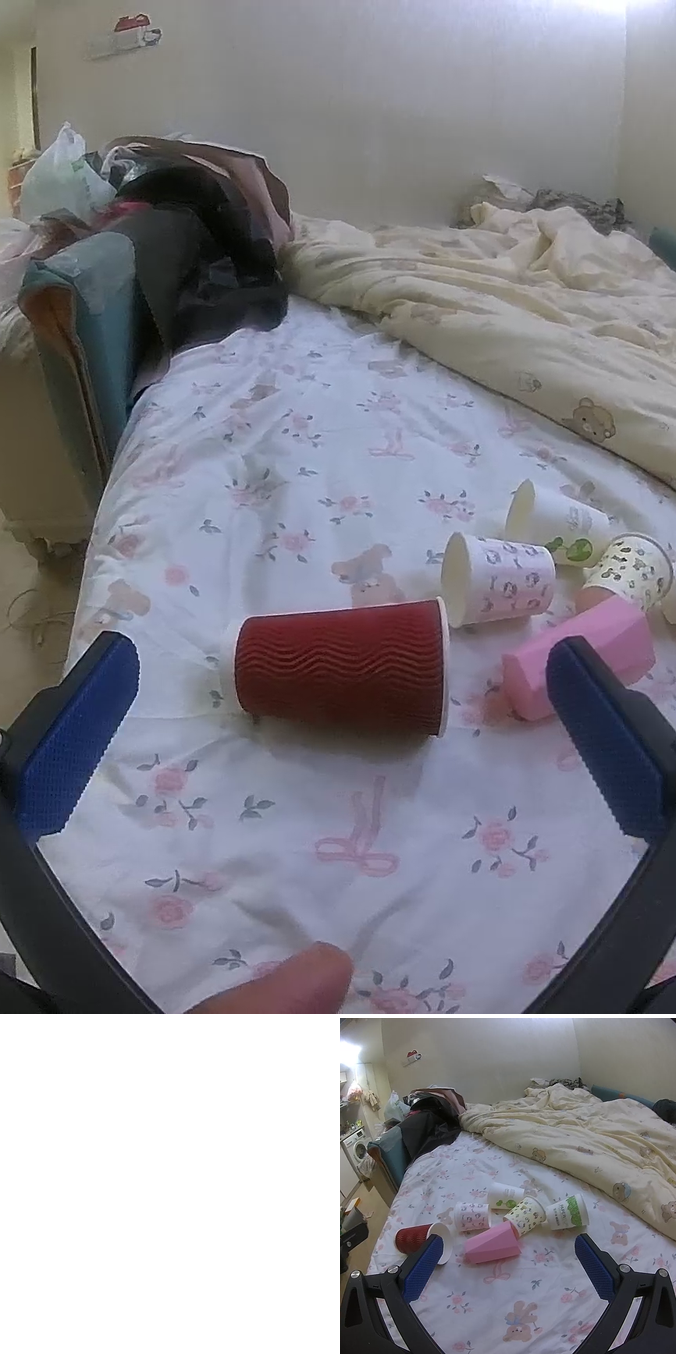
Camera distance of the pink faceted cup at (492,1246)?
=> Estimated at 26.4 cm.
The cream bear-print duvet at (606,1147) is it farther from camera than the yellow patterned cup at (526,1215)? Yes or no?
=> yes
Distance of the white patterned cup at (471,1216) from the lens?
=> The white patterned cup at (471,1216) sits about 32.1 cm away.
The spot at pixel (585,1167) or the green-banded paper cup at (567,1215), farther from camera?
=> It would be the spot at pixel (585,1167).
